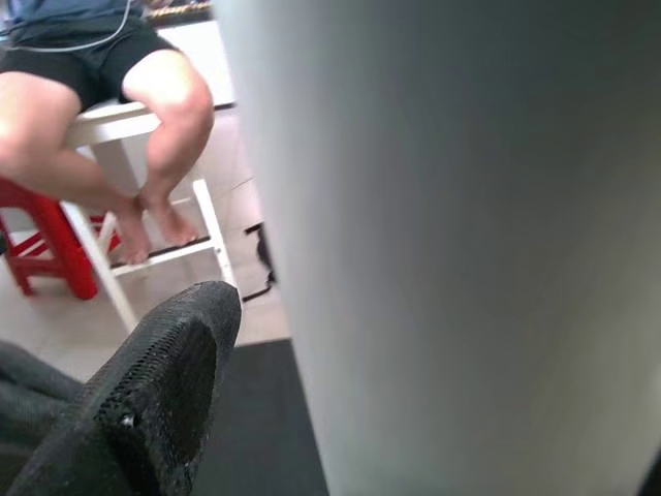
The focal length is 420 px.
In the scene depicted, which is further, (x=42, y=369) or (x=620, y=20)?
(x=42, y=369)

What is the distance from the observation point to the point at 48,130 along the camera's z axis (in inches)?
33.85

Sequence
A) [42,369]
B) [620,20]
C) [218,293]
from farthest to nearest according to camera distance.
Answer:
[42,369] > [218,293] > [620,20]

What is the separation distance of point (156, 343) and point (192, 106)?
0.939 m

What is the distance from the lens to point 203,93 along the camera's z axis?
36.26 inches

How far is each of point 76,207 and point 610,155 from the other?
3.736 ft

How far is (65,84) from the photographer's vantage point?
0.887m

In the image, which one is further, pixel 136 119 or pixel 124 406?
pixel 136 119

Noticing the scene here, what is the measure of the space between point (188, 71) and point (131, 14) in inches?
7.99

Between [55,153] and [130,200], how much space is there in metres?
0.228

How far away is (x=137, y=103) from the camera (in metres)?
0.927

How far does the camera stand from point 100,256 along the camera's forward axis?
1065 mm

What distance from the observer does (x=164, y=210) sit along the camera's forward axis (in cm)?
110.4

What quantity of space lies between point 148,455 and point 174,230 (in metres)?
1.153

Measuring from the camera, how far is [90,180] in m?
0.959

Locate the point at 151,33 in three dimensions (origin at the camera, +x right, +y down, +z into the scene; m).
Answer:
(-0.397, -0.492, 0.935)

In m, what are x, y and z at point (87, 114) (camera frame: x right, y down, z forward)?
(-0.529, -0.301, 0.915)

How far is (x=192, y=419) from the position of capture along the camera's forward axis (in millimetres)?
73

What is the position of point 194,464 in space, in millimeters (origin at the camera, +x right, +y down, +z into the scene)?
(-24, 39, 75)

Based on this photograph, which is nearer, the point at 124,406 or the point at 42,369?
the point at 124,406

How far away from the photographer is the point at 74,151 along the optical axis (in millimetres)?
933

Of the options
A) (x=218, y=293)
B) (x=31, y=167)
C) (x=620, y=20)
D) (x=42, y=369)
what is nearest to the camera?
(x=620, y=20)

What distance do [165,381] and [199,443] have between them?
17mm
